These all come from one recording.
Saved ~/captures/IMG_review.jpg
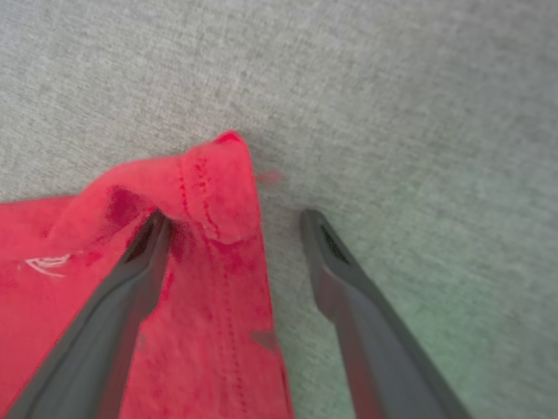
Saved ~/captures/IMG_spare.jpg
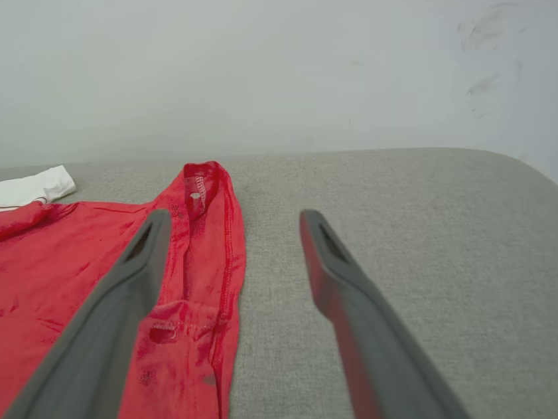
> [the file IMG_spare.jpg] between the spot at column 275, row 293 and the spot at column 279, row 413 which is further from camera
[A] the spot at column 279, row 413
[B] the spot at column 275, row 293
[B] the spot at column 275, row 293
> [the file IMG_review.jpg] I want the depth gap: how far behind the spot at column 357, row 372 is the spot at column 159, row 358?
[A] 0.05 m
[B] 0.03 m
[B] 0.03 m
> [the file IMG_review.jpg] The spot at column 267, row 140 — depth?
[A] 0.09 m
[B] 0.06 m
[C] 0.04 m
[A] 0.09 m
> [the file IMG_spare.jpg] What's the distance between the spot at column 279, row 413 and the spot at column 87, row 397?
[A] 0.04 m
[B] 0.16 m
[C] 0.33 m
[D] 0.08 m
[B] 0.16 m
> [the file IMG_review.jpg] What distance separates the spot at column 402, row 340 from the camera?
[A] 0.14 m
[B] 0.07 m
[B] 0.07 m
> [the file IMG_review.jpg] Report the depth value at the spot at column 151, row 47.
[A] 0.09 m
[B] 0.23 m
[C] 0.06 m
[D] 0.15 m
[A] 0.09 m
